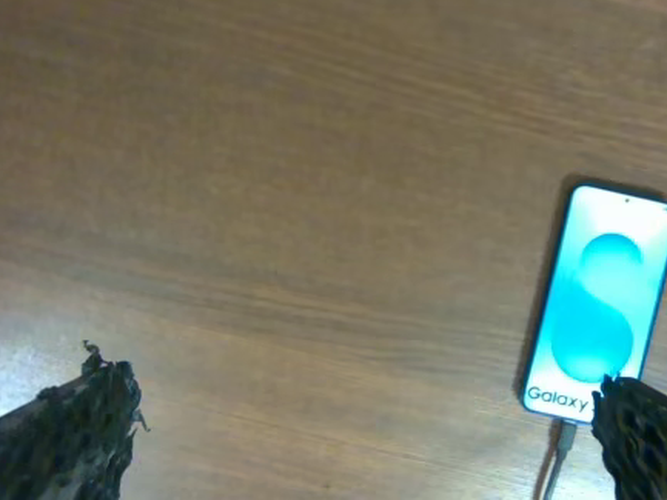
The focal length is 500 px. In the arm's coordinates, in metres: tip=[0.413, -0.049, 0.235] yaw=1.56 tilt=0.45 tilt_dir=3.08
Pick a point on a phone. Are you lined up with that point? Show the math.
Phone: pixel (620, 223)
Where the gripper would land: (366, 271)
Error right in the picture ~ 0.168 m
Error up in the picture ~ 0.034 m
Picture right, in the arm's axes = (cos(yaw), sin(yaw)) = (cos(1.56), sin(1.56)) = (0.011, 1.000)
Picture up, in the arm's axes = (-sin(yaw), cos(yaw)) = (-1.000, 0.011)
Move = error right * picture right + error up * picture up = 0.168 * (0.011, 1.000) + 0.034 * (-1.000, 0.011) = (-0.032, 0.168) m
New position = tip + move = (0.413, -0.049) + (-0.032, 0.168) = (0.381, 0.119) m
Distance to move = sqrt((-0.032)**2 + 0.168**2) = 0.171 m
Lined up (within 0.02 m)? 0.171 >= 0.02, so no
